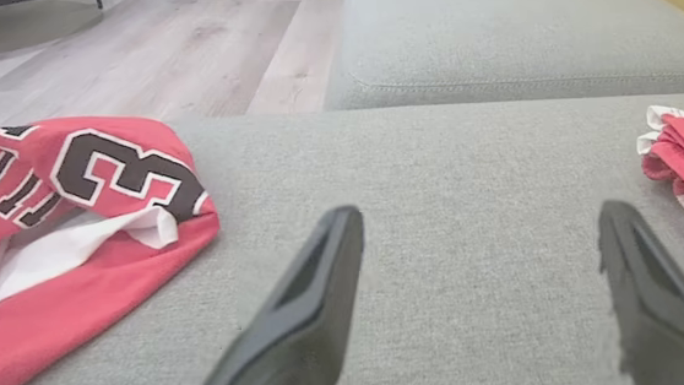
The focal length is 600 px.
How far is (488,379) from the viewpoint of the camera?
0.256 meters

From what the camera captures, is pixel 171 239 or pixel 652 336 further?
pixel 171 239

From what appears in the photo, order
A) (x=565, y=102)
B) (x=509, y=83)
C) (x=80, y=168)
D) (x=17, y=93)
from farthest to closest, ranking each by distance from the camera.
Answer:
(x=17, y=93) > (x=509, y=83) > (x=565, y=102) > (x=80, y=168)

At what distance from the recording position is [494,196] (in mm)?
366

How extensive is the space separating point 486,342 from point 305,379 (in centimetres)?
20.8

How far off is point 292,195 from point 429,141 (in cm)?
11.5

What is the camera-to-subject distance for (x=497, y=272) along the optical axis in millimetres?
308

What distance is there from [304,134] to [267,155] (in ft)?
0.144

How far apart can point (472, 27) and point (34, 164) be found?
1.828ft

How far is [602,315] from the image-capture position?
0.272 meters

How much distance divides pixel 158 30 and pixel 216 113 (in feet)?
2.729

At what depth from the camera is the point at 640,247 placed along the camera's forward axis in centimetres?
8.7

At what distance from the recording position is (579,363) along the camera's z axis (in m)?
0.253

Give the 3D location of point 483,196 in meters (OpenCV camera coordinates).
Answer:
(0.088, 0.003, 0.368)

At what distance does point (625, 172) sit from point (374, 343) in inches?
8.30

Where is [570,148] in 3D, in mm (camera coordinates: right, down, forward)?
(163, -31, 410)

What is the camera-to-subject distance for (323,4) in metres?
2.438

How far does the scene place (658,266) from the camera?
3.24 inches

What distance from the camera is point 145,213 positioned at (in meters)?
0.355

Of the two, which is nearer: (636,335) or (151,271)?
(636,335)

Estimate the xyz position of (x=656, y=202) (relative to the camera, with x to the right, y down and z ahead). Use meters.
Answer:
(0.190, 0.007, 0.337)

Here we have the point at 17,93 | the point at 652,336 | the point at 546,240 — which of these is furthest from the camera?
the point at 17,93

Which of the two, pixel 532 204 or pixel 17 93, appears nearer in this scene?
pixel 532 204
